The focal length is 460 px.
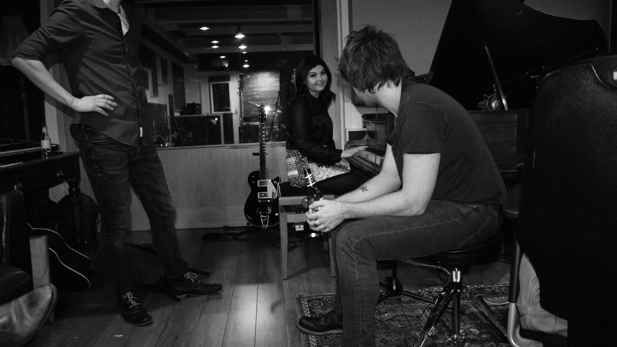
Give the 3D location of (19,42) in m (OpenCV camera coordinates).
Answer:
(-2.00, -0.90, 3.16)

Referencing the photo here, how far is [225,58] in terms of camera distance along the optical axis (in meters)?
4.16

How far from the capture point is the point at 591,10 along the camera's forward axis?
3.80 meters

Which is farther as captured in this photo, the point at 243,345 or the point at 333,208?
the point at 243,345

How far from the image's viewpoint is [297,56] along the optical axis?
4148 millimetres

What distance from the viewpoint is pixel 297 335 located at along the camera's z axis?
2.02m

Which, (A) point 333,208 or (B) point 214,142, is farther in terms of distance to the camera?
(B) point 214,142

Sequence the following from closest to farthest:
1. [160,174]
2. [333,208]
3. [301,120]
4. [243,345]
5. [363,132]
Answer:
[333,208]
[243,345]
[160,174]
[301,120]
[363,132]

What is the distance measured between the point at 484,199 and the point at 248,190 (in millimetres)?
2783

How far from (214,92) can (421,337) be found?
3137 mm

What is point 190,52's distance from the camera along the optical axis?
13.6 ft

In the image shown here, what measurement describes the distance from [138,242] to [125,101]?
5.99 ft

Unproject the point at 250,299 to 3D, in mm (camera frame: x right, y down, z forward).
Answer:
(-310, 672, 2443)

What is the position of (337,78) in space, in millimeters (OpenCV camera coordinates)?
(248, -820, 3965)

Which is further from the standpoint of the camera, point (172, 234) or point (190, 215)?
point (190, 215)

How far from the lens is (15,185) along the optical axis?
230 cm

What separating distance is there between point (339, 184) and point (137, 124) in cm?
125

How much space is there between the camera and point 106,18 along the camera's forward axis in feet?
6.73

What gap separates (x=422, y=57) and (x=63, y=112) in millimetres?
3022

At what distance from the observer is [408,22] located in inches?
148

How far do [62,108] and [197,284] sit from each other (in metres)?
2.28

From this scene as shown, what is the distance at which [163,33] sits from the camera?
4.11 m

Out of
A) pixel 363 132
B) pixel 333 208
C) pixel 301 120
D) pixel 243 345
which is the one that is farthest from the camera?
pixel 363 132
